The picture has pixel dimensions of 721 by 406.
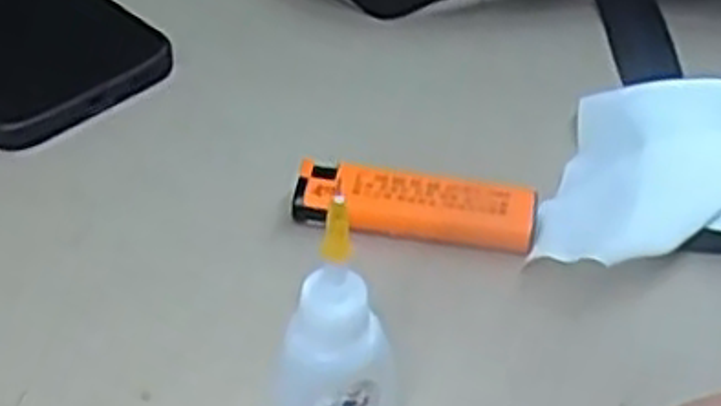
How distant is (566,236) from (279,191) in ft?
0.325

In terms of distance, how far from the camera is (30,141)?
1.347 ft

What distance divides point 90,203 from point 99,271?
0.103 feet

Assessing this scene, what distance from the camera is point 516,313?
0.355m

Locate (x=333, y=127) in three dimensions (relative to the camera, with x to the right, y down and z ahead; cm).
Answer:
(-1.0, -2.8, 42.0)

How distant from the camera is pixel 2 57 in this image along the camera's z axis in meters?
0.478

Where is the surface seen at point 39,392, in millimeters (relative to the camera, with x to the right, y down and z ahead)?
(-91, 54, 330)

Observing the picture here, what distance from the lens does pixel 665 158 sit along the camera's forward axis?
1.270 feet

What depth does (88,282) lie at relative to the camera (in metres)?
0.367

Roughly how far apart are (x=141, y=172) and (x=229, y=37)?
0.083m

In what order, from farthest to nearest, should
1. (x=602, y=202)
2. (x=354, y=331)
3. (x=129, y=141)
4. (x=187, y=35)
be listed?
(x=187, y=35) > (x=129, y=141) > (x=602, y=202) > (x=354, y=331)

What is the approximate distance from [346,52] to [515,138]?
77mm

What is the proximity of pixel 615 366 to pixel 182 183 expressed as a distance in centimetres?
16.2

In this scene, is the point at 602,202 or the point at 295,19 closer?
the point at 602,202

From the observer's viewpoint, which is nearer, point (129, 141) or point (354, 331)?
point (354, 331)

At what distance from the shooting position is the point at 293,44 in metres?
0.458

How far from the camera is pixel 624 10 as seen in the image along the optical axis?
485 mm

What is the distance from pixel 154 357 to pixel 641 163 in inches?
6.82

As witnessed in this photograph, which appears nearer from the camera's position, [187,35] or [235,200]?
[235,200]

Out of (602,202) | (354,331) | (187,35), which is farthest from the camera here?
(187,35)

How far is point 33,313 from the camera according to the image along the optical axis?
354mm

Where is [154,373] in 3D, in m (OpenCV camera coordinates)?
(-0.060, 0.050, 0.337)

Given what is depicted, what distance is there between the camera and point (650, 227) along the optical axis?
1.200 feet
